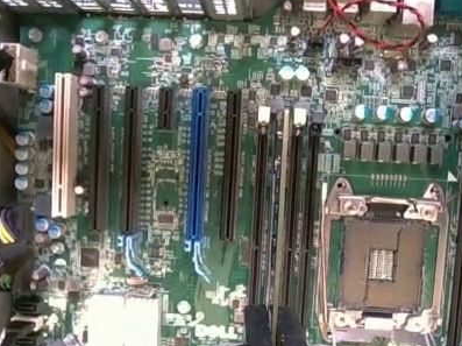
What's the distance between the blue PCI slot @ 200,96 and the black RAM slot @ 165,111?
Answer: 1 in
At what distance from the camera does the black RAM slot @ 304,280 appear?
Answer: 11 in
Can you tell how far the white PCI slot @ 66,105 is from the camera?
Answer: 10 in
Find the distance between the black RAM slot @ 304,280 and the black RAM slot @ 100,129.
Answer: 6 in
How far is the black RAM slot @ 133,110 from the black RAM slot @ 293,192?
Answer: 4 in
